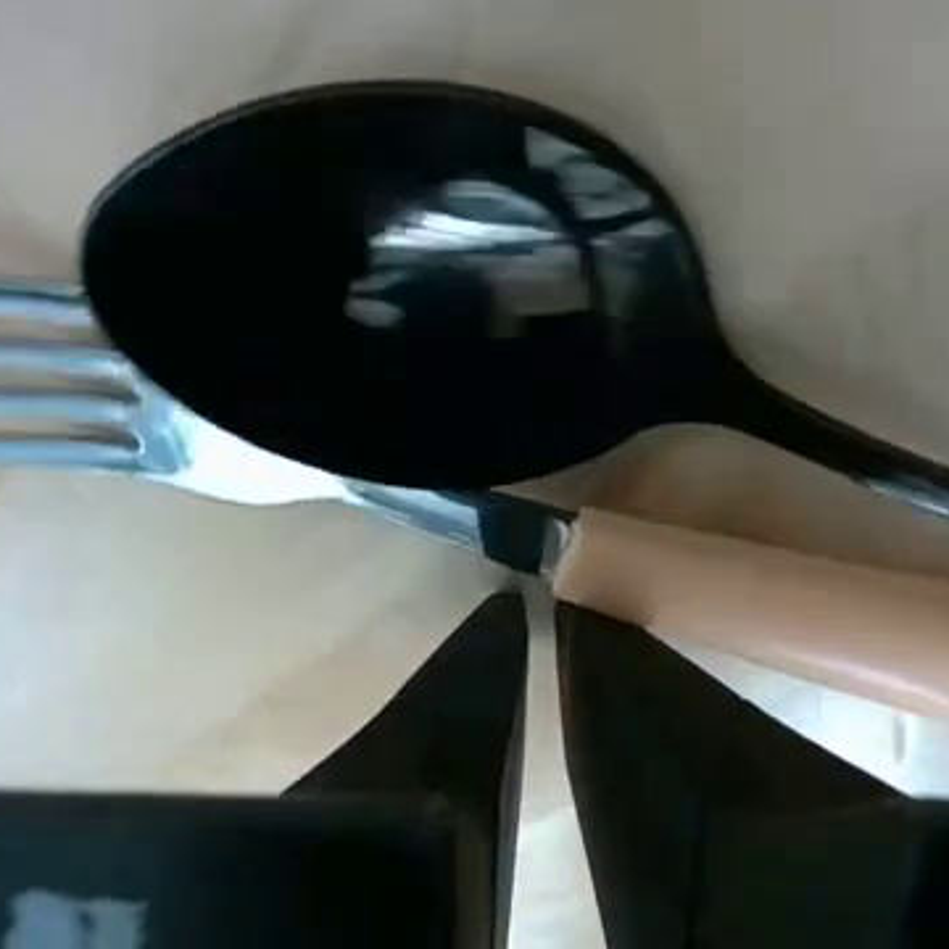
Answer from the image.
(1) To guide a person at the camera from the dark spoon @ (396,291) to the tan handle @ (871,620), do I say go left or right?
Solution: Right
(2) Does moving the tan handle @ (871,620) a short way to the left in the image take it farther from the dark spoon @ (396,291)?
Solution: No
